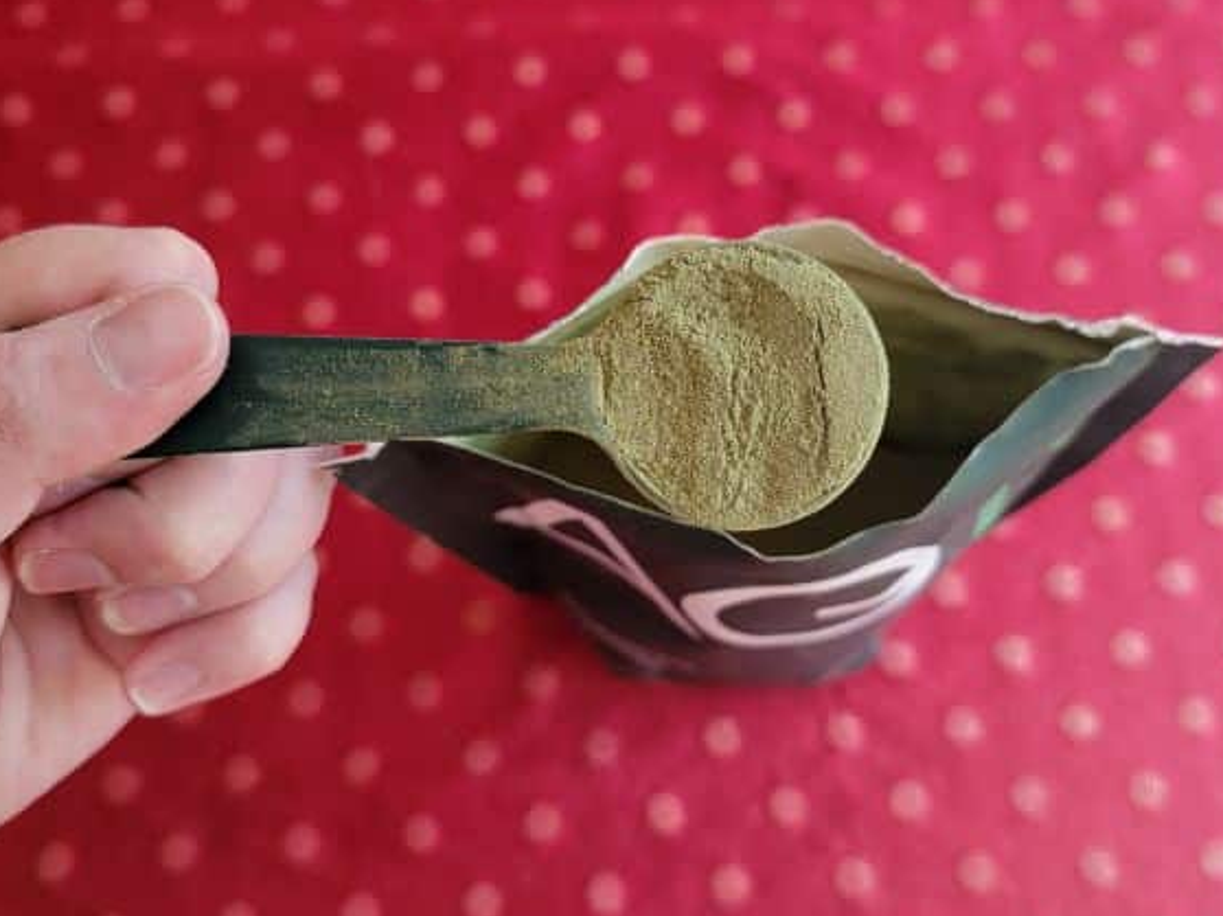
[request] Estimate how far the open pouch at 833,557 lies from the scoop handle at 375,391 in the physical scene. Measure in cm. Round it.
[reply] 8 centimeters
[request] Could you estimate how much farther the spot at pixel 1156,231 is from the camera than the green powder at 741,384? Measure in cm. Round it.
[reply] 14 centimeters
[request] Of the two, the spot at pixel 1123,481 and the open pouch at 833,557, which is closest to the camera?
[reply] The open pouch at 833,557
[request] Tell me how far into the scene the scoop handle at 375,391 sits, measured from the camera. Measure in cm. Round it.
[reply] 32 centimeters
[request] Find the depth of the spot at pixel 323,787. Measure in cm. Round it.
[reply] 43 centimeters
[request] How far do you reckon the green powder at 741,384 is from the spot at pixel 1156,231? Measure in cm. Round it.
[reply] 18 centimeters
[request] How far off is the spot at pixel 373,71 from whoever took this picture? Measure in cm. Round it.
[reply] 51 centimeters
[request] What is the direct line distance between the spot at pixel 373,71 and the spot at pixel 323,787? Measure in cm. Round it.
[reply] 18 centimeters
